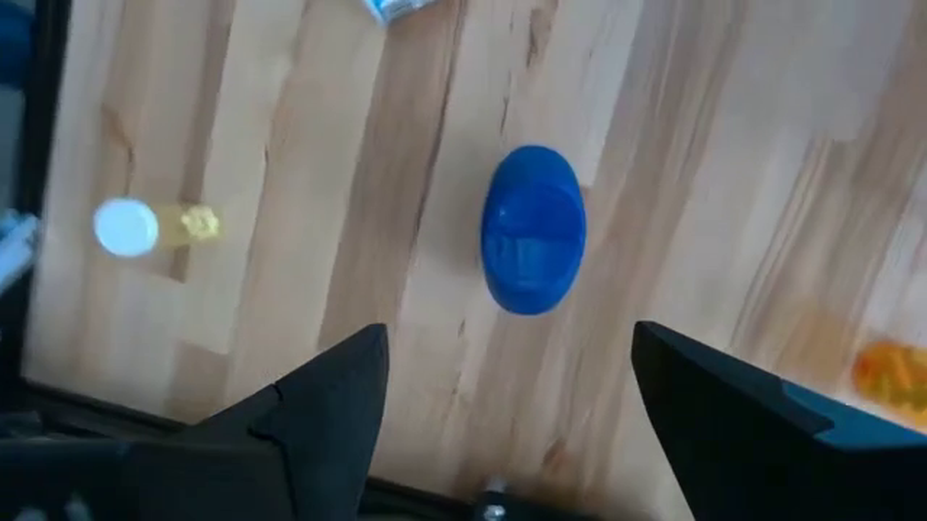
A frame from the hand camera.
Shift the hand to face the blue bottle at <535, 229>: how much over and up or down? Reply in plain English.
Approximately 0.5 inches to the right and 0.2 inches up.
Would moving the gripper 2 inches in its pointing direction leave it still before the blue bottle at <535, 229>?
Yes.
